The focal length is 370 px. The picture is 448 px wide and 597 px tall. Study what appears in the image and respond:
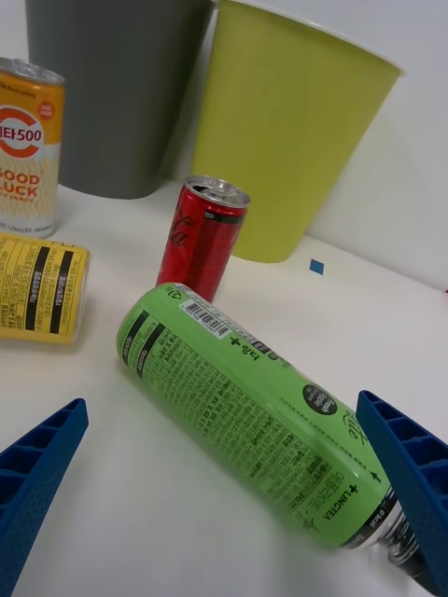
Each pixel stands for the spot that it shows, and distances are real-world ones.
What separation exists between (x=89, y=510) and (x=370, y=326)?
1.081 feet

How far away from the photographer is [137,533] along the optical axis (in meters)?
0.170

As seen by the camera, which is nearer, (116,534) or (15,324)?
(116,534)

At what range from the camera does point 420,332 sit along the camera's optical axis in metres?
0.430

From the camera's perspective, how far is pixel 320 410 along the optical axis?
0.595 ft

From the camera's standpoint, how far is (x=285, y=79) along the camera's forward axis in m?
0.321

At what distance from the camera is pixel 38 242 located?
0.718 ft

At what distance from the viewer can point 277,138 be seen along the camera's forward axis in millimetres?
352

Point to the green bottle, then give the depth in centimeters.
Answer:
(257,420), 18.0 centimeters

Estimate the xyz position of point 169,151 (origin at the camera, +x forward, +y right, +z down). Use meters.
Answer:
(0.536, -0.078, -0.217)

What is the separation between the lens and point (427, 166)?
494mm

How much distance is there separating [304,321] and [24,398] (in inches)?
10.02

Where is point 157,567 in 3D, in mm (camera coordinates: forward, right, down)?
(161, -29, 120)

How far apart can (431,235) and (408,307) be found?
0.447 feet

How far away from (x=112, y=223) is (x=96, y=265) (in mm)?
90

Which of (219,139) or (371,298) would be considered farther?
(371,298)

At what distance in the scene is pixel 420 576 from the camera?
172 millimetres

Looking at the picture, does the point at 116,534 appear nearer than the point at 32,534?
No
